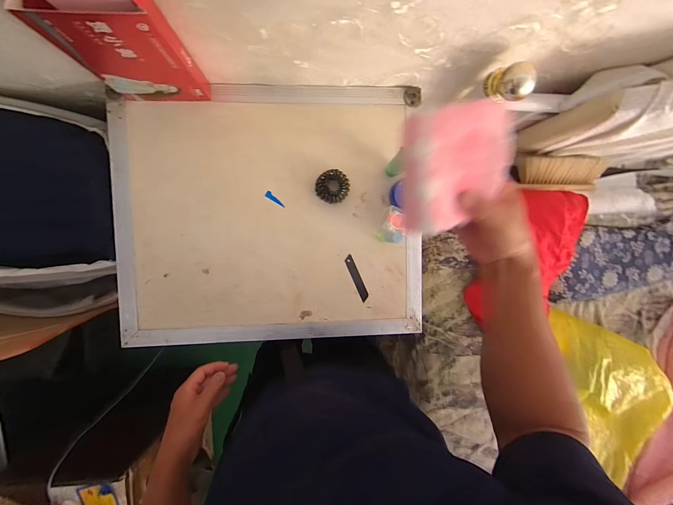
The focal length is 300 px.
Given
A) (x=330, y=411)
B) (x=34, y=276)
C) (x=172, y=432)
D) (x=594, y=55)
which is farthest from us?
(x=34, y=276)

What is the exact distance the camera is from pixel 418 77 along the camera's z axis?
1.861 feet

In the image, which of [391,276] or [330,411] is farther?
[391,276]

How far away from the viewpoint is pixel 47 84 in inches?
21.51

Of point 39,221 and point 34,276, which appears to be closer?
point 34,276

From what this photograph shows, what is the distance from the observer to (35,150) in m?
0.633

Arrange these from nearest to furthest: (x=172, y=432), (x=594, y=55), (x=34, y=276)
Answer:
(x=172, y=432), (x=594, y=55), (x=34, y=276)

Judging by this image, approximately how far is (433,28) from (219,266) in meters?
0.539

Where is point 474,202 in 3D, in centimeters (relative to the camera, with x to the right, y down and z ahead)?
(15.1, -5.5, 32.6)

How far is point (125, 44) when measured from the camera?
0.396 meters

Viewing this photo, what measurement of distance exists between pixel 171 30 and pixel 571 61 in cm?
66.2

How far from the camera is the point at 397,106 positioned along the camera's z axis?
0.595 metres

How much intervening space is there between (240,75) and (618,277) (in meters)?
1.000

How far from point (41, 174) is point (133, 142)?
28.5cm

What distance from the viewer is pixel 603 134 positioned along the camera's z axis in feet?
1.892

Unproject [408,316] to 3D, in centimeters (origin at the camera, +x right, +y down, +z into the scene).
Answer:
(15.3, 13.6, 63.2)

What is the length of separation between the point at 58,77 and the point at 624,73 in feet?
3.342

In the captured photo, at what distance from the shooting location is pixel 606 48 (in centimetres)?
49.1

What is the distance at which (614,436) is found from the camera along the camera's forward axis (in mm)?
783

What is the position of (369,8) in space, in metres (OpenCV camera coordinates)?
(0.044, -0.318, 0.388)

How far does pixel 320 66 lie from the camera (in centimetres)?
51.6

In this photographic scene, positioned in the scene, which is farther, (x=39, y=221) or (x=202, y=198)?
(x=39, y=221)

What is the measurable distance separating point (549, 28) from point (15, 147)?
99.7 centimetres
